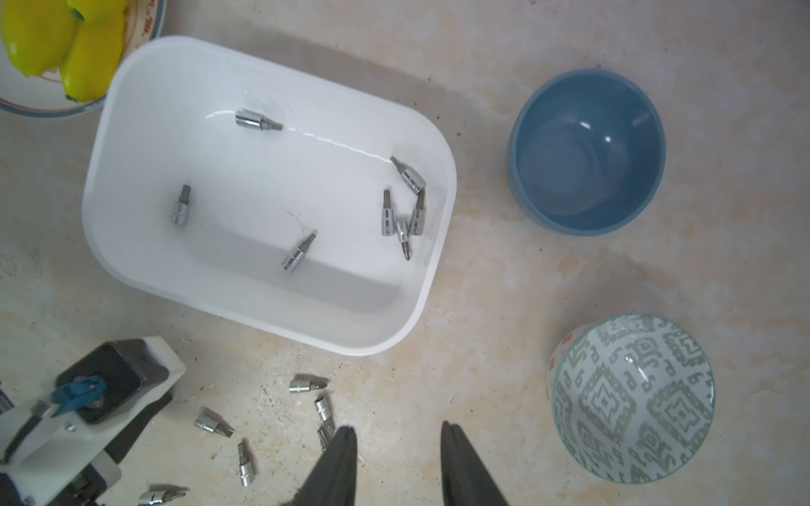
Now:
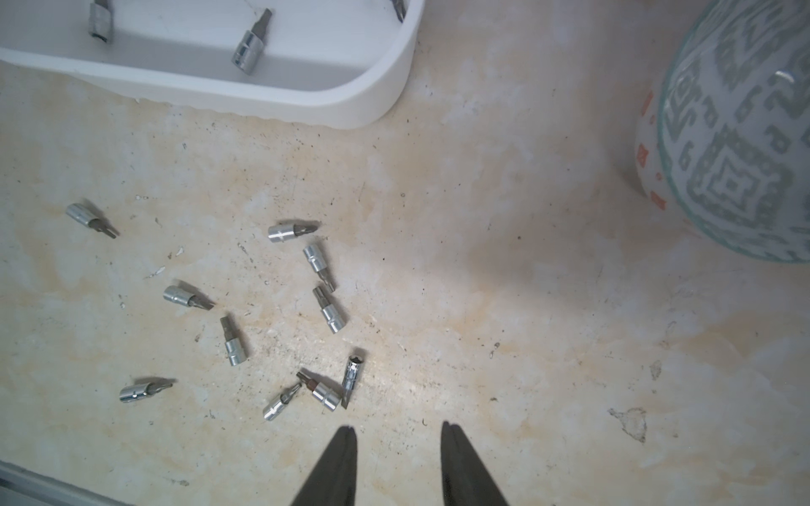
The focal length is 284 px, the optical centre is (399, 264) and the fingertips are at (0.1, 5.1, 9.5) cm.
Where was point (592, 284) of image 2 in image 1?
[517, 449]
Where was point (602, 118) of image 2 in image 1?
[531, 340]
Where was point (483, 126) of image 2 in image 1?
[454, 332]
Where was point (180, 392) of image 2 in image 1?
[191, 500]
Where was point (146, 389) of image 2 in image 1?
[162, 498]
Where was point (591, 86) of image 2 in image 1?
[526, 318]
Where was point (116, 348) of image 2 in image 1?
[139, 456]
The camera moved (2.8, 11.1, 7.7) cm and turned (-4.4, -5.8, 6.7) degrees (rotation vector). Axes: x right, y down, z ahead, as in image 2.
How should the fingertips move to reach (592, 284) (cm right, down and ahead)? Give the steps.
Same point in image 1: (517, 449)
Lens distortion: small, but non-square pixels can throw off triangulation
Estimated depth ≈ 18.3 cm
Right of the camera = (x − centre x) × depth ÷ focal length = (592 − 399) × 18.3 ÷ 284 = 12.4 cm
Down from the camera = (y − centre y) × depth ÷ focal length = (284 − 264) × 18.3 ÷ 284 = 1.3 cm
From the fingertips = (right, down, depth) − fingertips = (12.4, 1.3, 18.3) − (0.1, 5.1, 9.5) = (12.3, -3.8, 8.8) cm
Between the fingers? no
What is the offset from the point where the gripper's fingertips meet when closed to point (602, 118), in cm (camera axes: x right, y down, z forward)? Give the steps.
Same point in image 1: (531, 340)
Lens distortion: small, but non-square pixels can throw off triangulation
Estimated depth ≈ 17.2 cm
Right of the camera ≈ 12.3 cm
Down from the camera ≈ -8.3 cm
From the fingertips = (right, down, depth) − fingertips = (12.3, -8.3, 17.2) − (0.1, 5.1, 9.5) = (12.2, -13.4, 7.7) cm
Between the fingers? no
